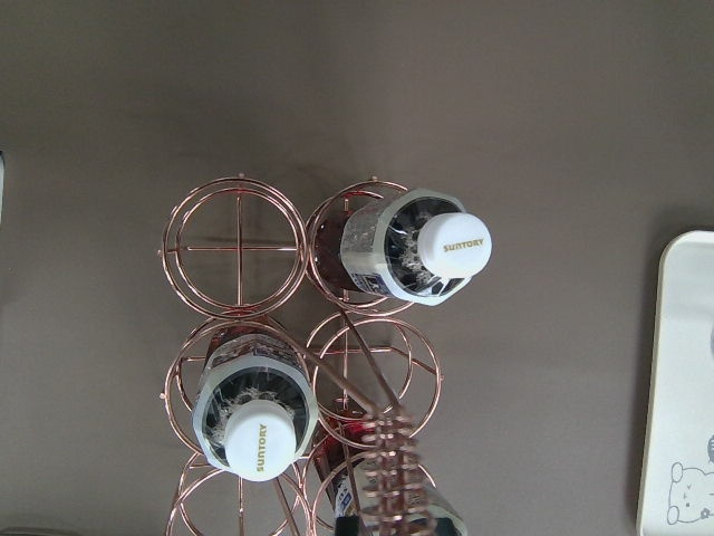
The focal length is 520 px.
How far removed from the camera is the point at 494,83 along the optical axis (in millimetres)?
455

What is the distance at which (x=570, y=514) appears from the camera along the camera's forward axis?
0.479 metres

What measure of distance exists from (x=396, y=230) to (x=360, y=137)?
201mm

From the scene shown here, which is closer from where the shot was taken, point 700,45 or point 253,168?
point 253,168

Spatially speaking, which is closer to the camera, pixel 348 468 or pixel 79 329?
pixel 348 468

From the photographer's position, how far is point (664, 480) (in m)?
0.485

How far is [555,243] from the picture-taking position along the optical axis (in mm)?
467

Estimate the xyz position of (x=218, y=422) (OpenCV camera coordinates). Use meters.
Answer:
(-0.069, 0.075, 0.256)

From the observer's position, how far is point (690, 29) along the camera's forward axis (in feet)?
1.550

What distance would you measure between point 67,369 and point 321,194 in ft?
0.838

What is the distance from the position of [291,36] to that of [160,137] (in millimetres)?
139

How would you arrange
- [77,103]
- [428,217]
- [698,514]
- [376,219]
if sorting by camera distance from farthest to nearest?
[698,514] > [77,103] > [376,219] > [428,217]

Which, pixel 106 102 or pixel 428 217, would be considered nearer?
pixel 428 217

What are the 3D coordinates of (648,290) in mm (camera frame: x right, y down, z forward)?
(269, 18, 478)

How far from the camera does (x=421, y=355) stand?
1.506ft

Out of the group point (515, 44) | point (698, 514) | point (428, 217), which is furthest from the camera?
point (698, 514)

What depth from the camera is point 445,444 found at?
1.523ft

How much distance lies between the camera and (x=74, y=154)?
0.422 meters

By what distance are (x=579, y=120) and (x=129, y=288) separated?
0.417 m

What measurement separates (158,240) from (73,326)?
0.099 meters

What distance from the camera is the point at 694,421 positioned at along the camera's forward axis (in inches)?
19.14

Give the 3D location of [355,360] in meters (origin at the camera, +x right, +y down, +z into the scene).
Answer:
(-0.002, 0.078, 0.452)
